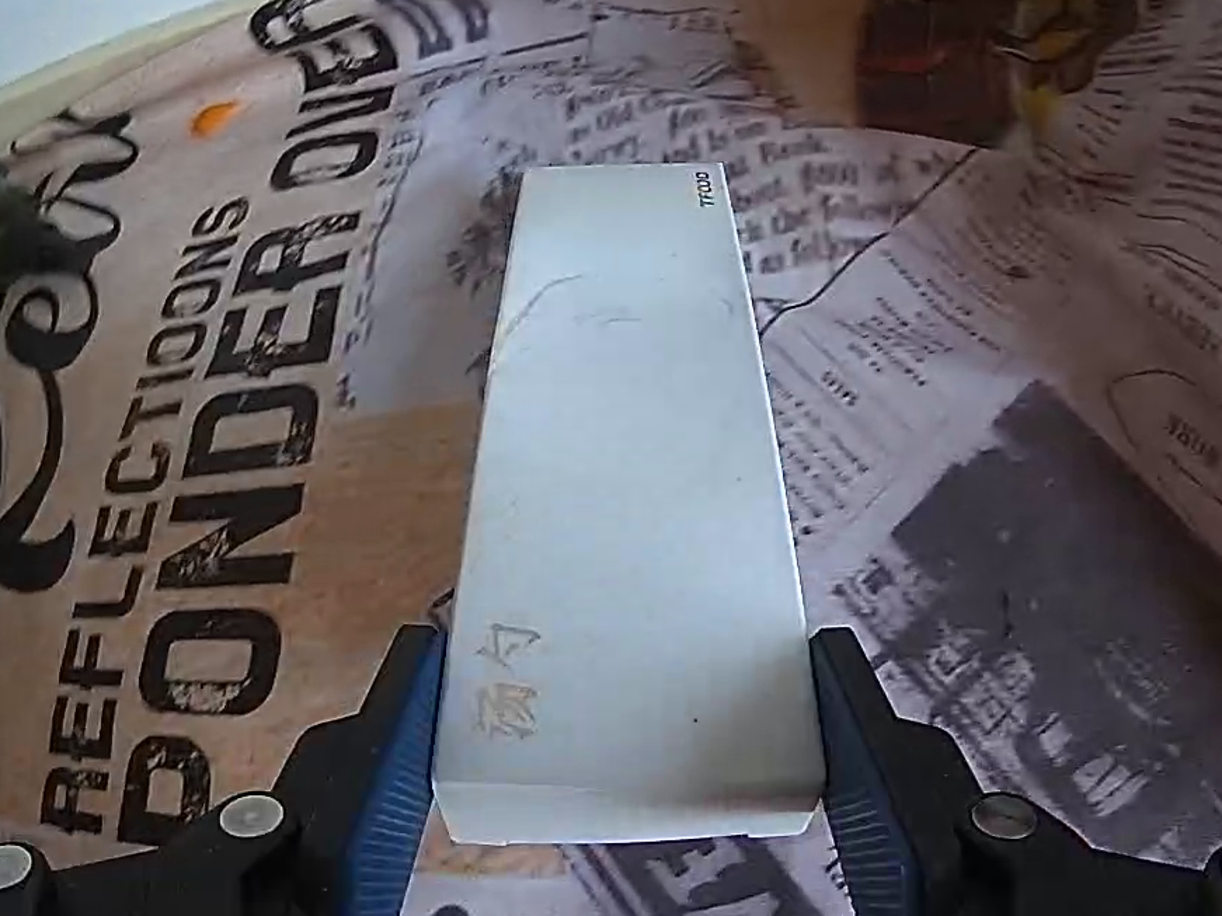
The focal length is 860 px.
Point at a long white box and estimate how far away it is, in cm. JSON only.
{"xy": [629, 672], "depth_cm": 11.1}
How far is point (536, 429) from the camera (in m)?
0.139
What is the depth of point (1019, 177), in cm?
19.9
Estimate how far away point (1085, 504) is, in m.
0.153
